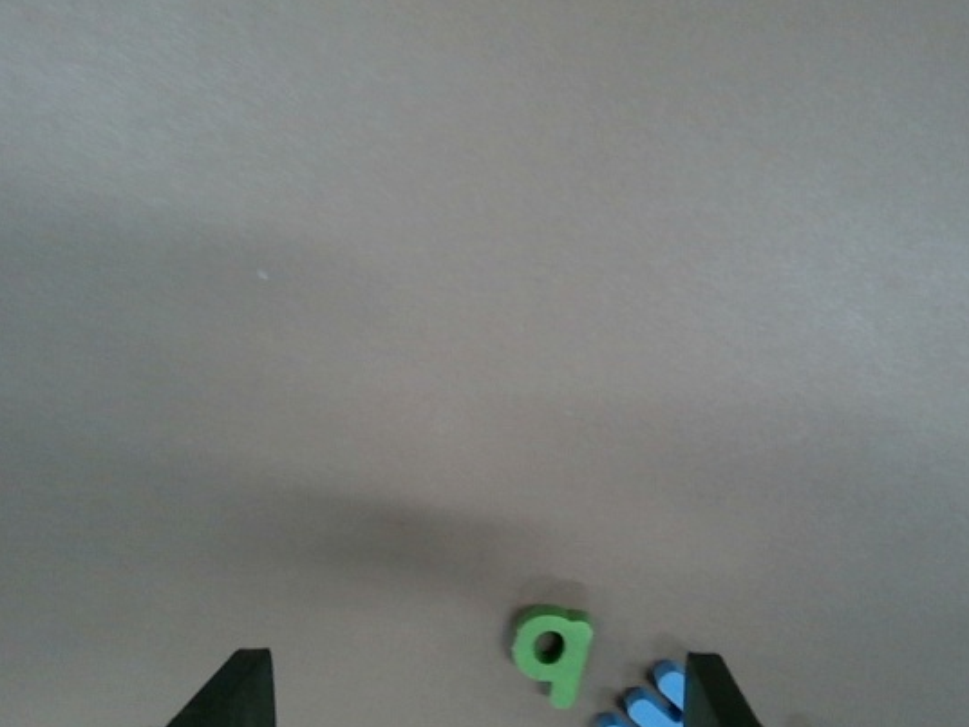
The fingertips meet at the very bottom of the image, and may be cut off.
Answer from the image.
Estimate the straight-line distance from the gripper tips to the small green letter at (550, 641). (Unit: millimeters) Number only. 69
